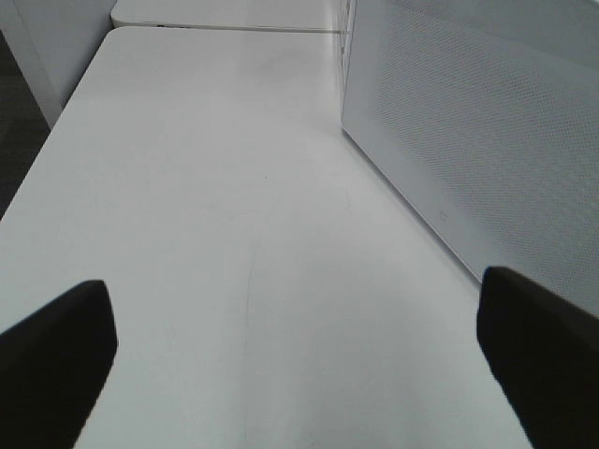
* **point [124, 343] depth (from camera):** 367 mm
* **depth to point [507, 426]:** 329 mm
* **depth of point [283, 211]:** 462 mm
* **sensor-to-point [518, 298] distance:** 103 mm
